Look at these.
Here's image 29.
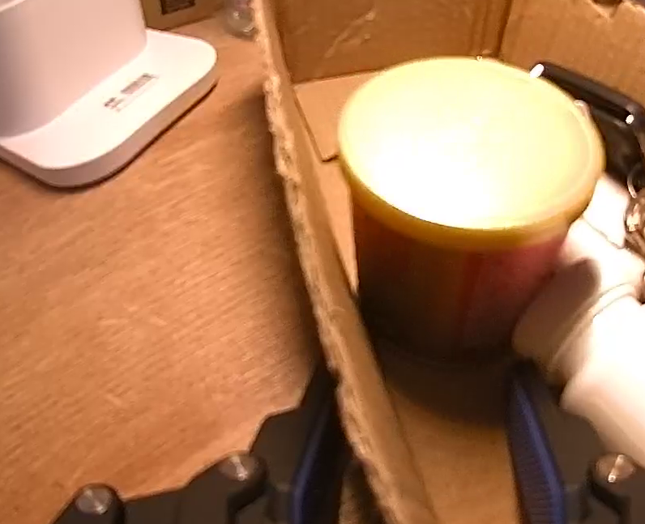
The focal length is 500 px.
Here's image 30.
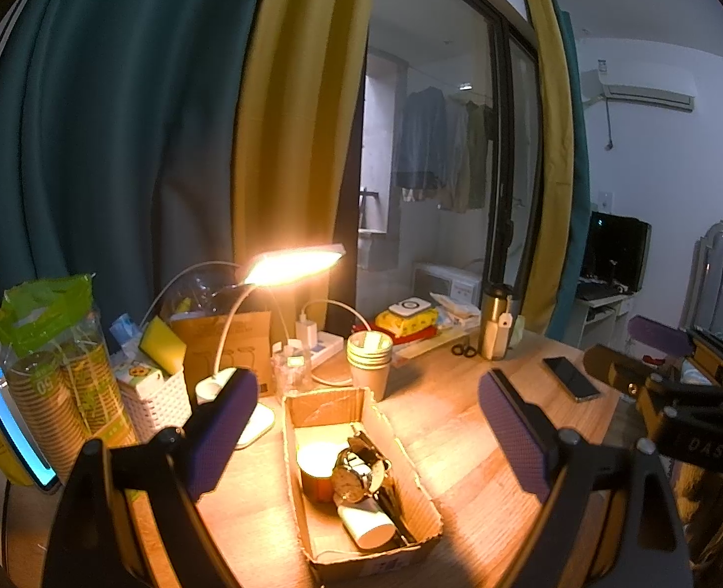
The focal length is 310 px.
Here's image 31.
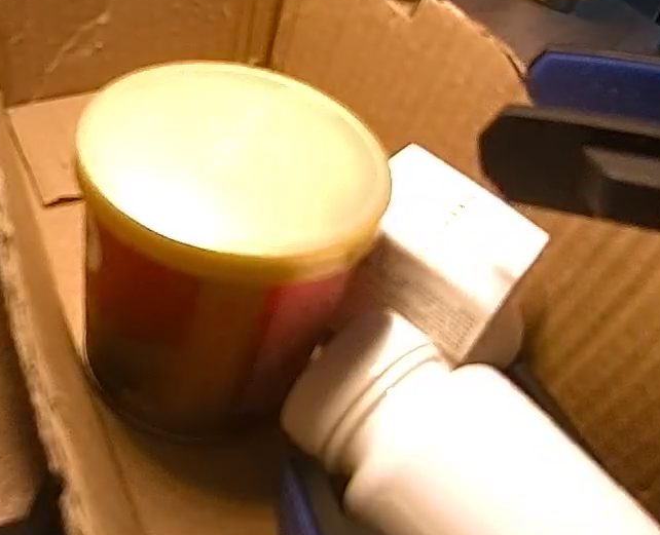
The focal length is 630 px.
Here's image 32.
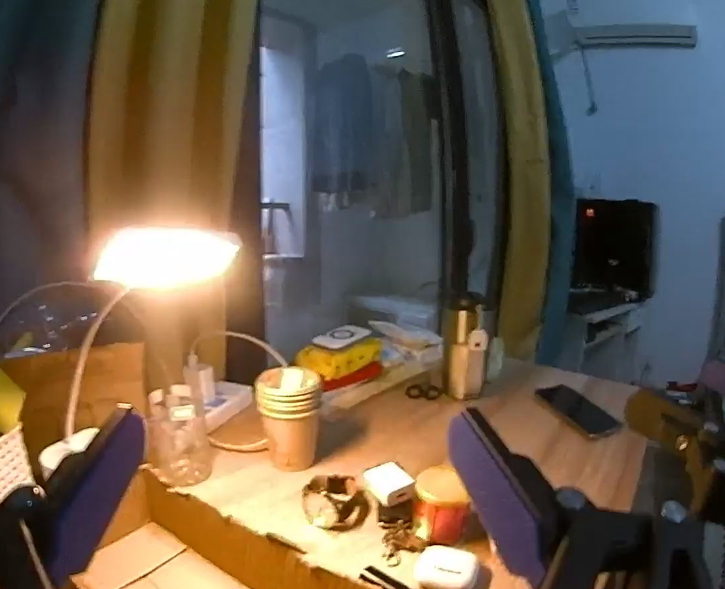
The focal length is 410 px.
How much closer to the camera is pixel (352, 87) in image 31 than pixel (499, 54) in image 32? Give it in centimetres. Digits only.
101.8
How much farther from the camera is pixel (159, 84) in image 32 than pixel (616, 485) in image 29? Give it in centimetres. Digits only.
37.7
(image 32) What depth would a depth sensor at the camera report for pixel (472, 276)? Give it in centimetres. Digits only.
144.5
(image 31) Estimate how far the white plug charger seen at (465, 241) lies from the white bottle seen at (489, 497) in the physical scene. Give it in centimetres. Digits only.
5.5
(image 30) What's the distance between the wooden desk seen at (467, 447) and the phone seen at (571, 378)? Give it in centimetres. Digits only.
31.9
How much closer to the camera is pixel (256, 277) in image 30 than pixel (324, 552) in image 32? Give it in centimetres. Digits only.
5.3
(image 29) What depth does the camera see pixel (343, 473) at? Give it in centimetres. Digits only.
11.4
